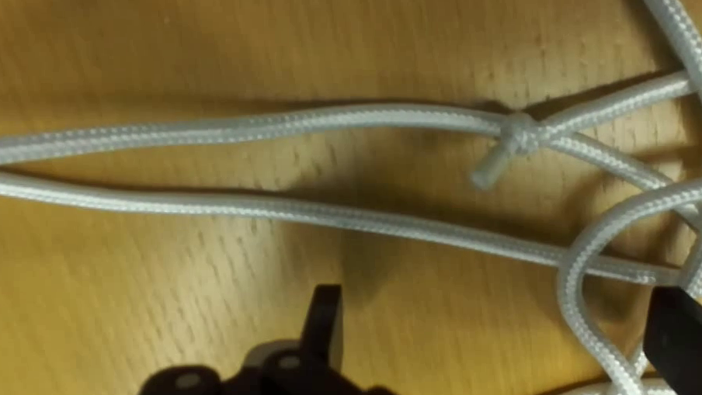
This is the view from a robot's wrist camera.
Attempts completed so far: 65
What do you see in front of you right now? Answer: A pale grey braided cord with a knot and some loops lies on a wood-grain surface, with black gripper parts at the bottom and right edges.
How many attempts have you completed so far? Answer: 65 attempts
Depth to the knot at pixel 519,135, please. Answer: 15.0 cm
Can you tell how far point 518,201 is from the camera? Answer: 16.2 cm
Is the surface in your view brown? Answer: Yes, it is.
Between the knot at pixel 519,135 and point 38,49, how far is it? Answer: 13.0 cm
